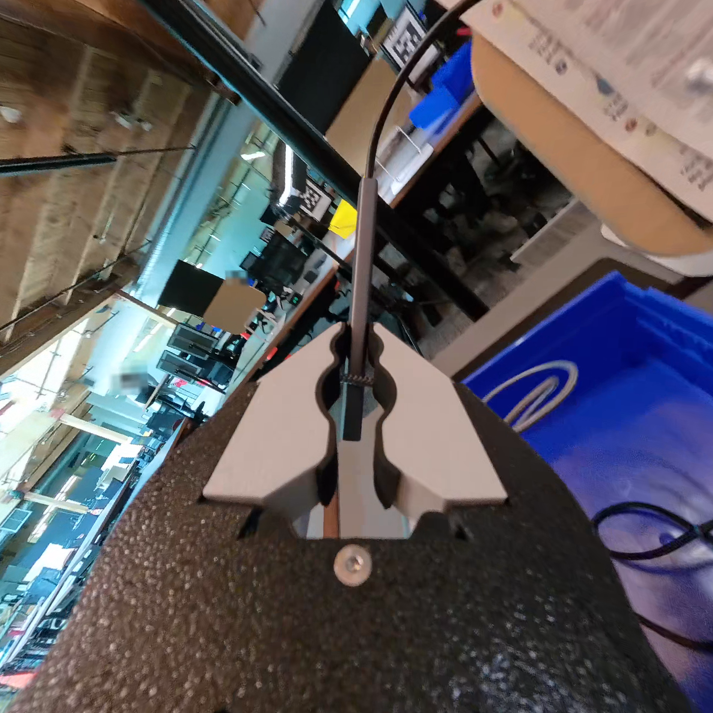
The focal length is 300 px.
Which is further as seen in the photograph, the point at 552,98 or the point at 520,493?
the point at 552,98

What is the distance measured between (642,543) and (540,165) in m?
2.235

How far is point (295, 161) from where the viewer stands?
1.252m

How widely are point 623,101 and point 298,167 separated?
1.307 metres

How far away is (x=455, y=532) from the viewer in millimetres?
60

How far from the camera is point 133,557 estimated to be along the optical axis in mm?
54

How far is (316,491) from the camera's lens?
7.0 cm

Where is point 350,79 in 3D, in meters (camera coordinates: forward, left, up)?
(1.122, 0.023, 1.020)

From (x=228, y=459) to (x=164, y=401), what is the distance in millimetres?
5501

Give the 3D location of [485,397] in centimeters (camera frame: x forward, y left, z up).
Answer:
(31.1, -13.2, -4.3)

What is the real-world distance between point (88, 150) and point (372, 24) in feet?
13.331

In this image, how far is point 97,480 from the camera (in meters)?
4.850

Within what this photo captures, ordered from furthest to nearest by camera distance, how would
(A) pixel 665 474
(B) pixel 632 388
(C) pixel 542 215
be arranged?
(C) pixel 542 215 → (B) pixel 632 388 → (A) pixel 665 474

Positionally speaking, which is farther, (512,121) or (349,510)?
(349,510)

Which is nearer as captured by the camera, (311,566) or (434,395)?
(311,566)

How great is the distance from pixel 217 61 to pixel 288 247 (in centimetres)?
229.1

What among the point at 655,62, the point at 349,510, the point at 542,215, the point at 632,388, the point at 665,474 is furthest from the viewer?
the point at 542,215

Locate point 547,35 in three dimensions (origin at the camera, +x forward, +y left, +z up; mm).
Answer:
(204, -128, 215)

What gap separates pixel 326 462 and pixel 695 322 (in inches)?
10.17

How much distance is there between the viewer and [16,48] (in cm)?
257.9

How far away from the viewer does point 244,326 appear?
1787mm

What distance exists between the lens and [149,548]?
5.5cm

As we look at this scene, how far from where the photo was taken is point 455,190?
1726 mm
